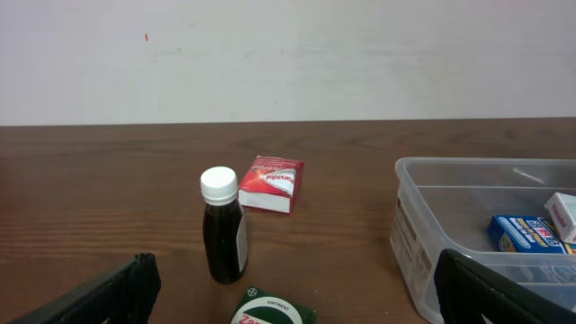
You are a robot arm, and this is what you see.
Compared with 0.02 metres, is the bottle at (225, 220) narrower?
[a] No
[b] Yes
a
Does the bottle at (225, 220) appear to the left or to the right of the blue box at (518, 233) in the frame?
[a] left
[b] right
a
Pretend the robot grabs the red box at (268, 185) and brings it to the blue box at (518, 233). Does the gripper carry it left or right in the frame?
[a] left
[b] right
b
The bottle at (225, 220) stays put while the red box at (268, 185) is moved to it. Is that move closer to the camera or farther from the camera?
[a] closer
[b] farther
a
